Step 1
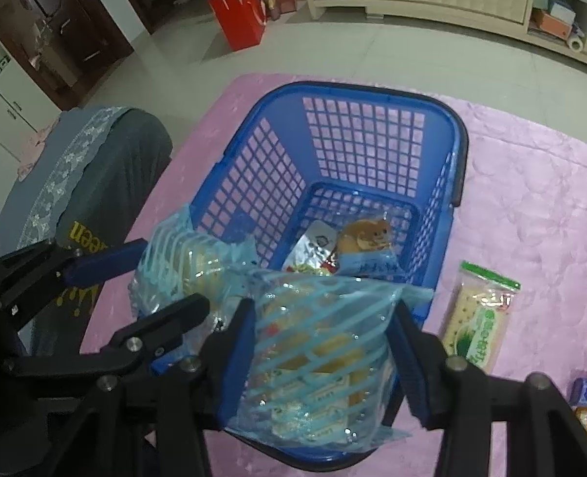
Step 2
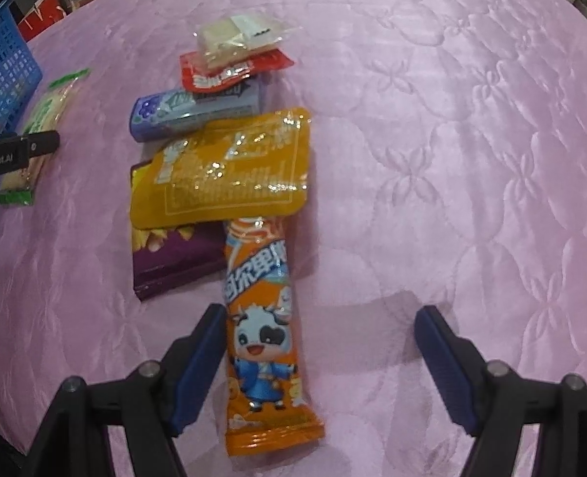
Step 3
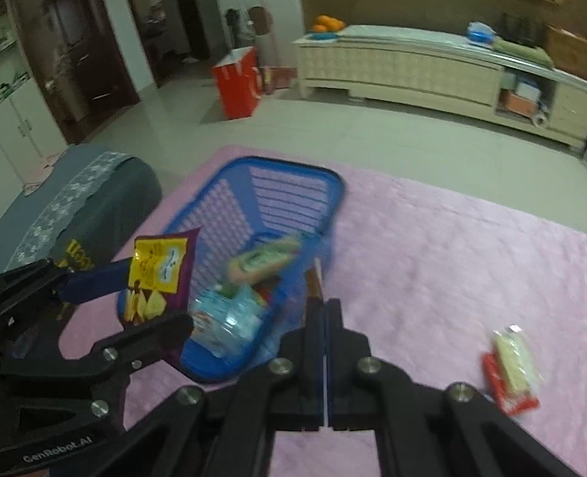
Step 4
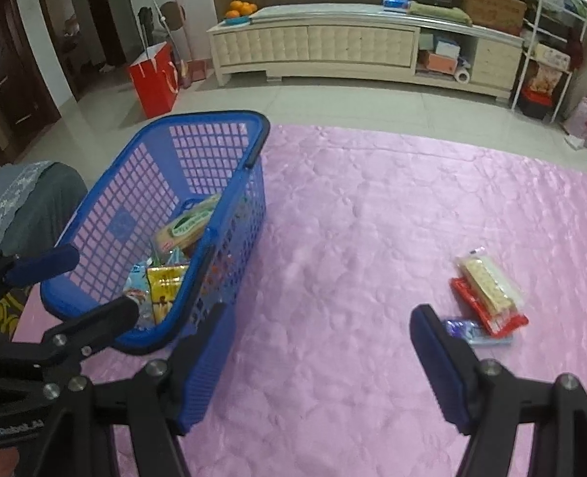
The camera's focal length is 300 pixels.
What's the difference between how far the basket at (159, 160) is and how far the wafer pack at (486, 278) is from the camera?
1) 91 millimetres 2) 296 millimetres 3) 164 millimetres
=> 1)
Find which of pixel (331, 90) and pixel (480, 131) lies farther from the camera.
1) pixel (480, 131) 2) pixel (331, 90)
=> 2)
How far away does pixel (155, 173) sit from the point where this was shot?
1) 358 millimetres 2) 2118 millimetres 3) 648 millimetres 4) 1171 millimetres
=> 1)
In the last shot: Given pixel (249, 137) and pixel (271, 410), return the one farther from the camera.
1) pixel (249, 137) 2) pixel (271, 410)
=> 1)
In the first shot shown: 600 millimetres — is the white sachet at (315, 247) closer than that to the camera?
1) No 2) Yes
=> 2)
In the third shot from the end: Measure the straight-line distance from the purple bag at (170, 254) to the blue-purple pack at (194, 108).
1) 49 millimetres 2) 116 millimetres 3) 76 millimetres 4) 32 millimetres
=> 3)
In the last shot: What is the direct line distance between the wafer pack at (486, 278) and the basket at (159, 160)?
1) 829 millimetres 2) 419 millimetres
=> 2)
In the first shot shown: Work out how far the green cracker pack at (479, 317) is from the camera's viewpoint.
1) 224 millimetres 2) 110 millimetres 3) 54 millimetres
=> 1)
